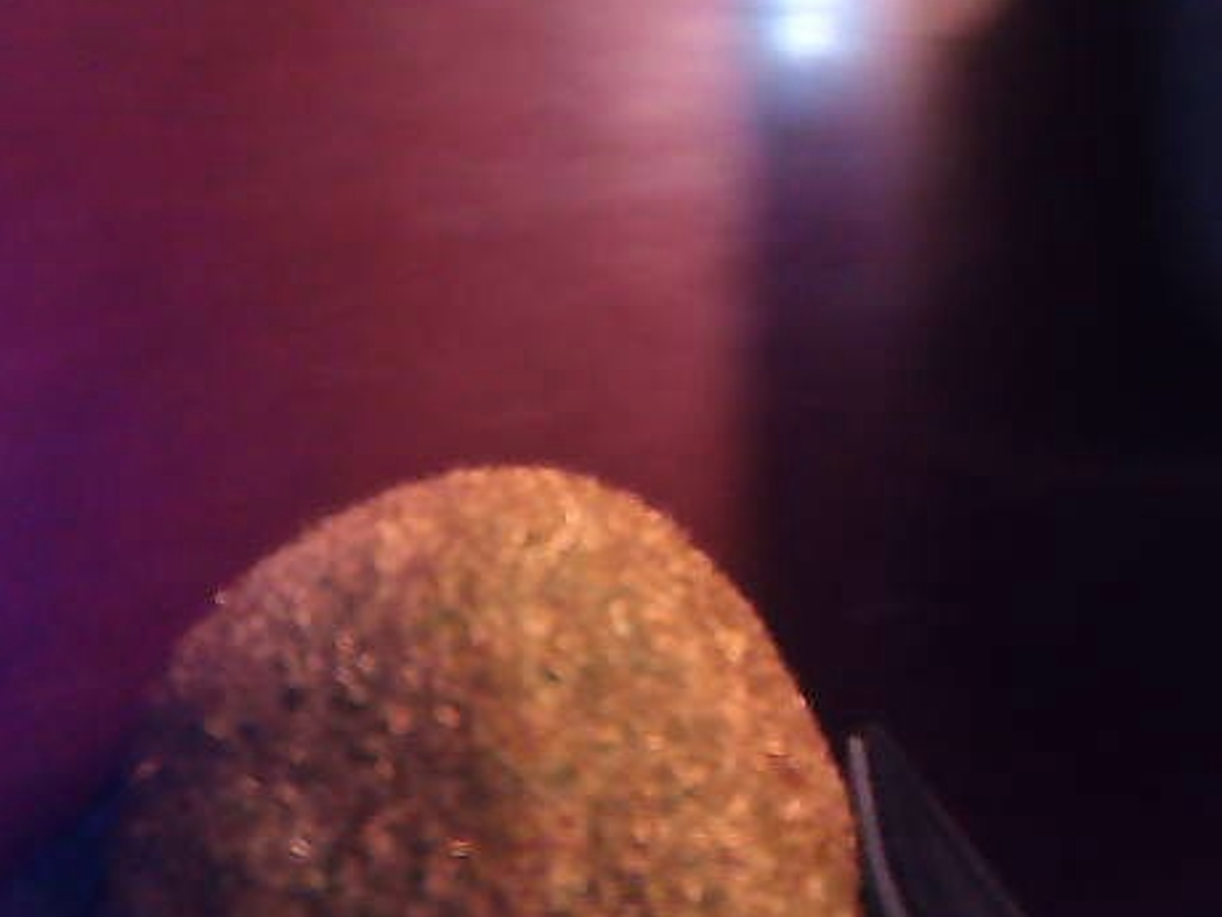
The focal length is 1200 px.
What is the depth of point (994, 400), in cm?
15.0
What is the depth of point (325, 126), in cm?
13.5
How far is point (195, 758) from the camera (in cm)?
7.6
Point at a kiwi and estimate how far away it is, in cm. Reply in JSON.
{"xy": [487, 711], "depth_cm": 7.6}
